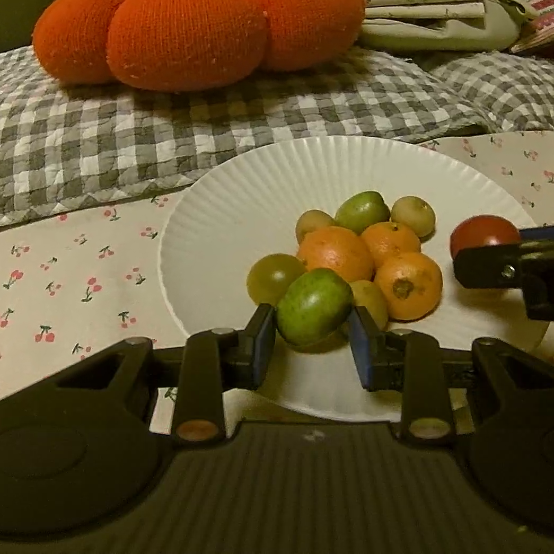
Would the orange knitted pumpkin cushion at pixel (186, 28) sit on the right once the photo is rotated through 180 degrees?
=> Yes.
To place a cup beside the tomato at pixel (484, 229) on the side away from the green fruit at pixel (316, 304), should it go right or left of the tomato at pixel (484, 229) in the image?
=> Right.
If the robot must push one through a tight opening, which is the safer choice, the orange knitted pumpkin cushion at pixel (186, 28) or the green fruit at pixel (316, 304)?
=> The green fruit.
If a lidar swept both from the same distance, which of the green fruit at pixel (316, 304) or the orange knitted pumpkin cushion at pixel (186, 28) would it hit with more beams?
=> The orange knitted pumpkin cushion.
